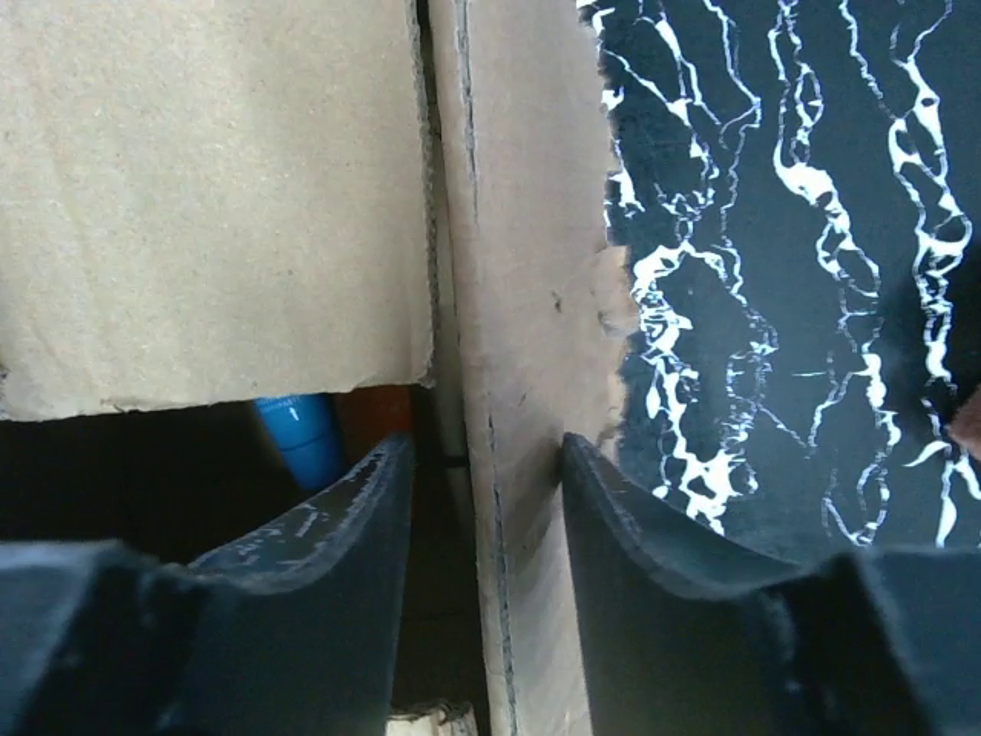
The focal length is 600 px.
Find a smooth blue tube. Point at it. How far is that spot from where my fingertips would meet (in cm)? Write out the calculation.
Where the fingertips would meet: at (489, 453), depth: about 14.9 cm
Smooth blue tube: at (301, 425), depth: about 26.0 cm
Forward = object depth - fingertip depth = 26.0 - 14.9 = 11.1 cm
Right of the fingertips: about -8.3 cm
Down from the fingertips: about 0.3 cm
Straight-line distance = sqrt(forward^2 + right^2 + down^2) = sqrt(11.1^2 + (-8.3)^2 + 0.3^2) = 13.9 cm
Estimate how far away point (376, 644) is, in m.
0.100
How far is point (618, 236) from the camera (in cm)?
28.6
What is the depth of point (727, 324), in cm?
29.7
